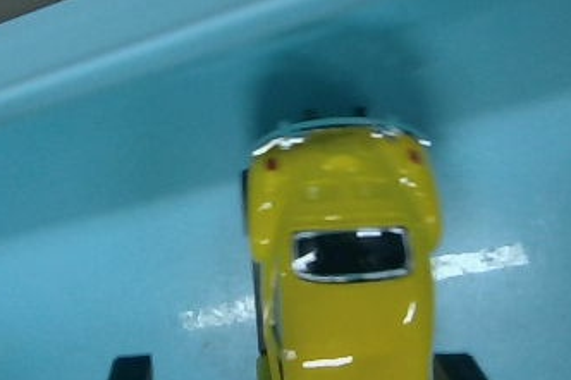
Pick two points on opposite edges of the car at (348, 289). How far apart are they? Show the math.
Actual size ≈ 3.9 cm
Endpoints: (256, 296), (432, 283)
Apparent size = √((432 − 256)² + (296 − 283)²) = 176 px
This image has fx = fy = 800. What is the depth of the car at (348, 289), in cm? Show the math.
Distance = focal length × actual size ÷ apparent size = 800 × 3.9 ÷ 176 = 17.7 cm
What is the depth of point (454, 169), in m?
0.207
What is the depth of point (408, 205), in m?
0.168
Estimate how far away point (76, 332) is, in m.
0.256
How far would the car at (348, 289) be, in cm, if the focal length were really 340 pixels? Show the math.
Distance = focal length × actual size ÷ apparent size = 340 × 3.9 ÷ 176 = 7.5 cm
